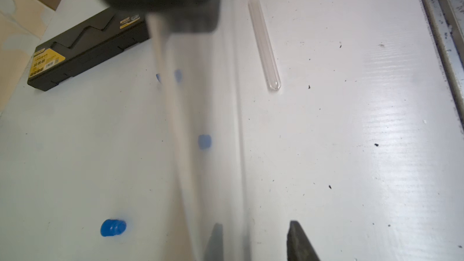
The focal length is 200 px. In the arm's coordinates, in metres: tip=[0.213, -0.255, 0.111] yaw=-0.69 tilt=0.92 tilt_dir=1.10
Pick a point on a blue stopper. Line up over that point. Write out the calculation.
Blue stopper: at (113, 227)
Where the gripper would land: (287, 223)
Gap right in the image ≈ -0.189 m
Gap up in the image ≈ -0.004 m
Image right, in the arm's axes = (cos(yaw), sin(yaw)) = (cos(-0.69), sin(-0.69)) = (0.771, -0.637)
Image up, in the arm's axes = (-sin(yaw), cos(yaw)) = (0.637, 0.771)
Move = gap right × image right + gap up × image up = -0.189 × (0.771, -0.637) + (-0.004) × (0.637, 0.771) = (-0.148, 0.117) m
Goal = tip + move = (0.213, -0.255) + (-0.148, 0.117) = (0.065, -0.138) m
Length of the move = √((-0.148)² + 0.117²) = 0.189 m
Lined up already (within 0.02 m)? 0.189 ≥ 0.02, so no
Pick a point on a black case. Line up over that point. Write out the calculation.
Black case: at (102, 36)
Where the gripper would land: (287, 223)
Gap right in the image ≈ -0.287 m
Gap up in the image ≈ 0.262 m
Image right, in the arm's axes = (cos(yaw), sin(yaw)) = (cos(-0.69), sin(-0.69)) = (0.771, -0.637)
Image up, in the arm's axes = (-sin(yaw), cos(yaw)) = (0.637, 0.771)
Move = gap right × image right + gap up × image up = -0.287 × (0.771, -0.637) + 0.262 × (0.637, 0.771) = (-0.054, 0.385) m
Goal = tip + move = (0.213, -0.255) + (-0.054, 0.385) = (0.159, 0.130) m
Length of the move = √((-0.054)² + 0.385²) = 0.389 m
Lined up already (within 0.02 m)? 0.389 ≥ 0.02, so no
